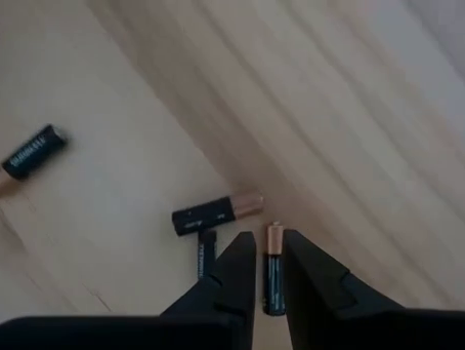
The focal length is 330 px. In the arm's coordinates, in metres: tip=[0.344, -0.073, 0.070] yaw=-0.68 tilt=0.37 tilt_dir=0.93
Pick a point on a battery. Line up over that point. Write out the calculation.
Battery: pixel (271, 269)
Spot straight below the gripper: (249, 222)
Offset right in the picture ~ 0.012 m
Offset up in the picture ~ -0.024 m
Picture right, in the arm's axes = (cos(yaw), sin(yaw)) = (cos(-0.68), sin(-0.68)) = (0.778, -0.629)
Picture up, in the arm's axes = (-sin(yaw), cos(yaw)) = (0.629, 0.778)
Move = offset right * picture right + offset up * picture up = 0.012 * (0.778, -0.629) + (-0.024) * (0.629, 0.778) = (-0.006, -0.026) m
Goal = tip + move = (0.344, -0.073) + (-0.006, -0.026) = (0.338, -0.099) m
Distance to move = sqrt((-0.006)**2 + (-0.026)**2) = 0.027 m
Lined up to begin with (within 0.02 m)? 0.027 >= 0.02, so no
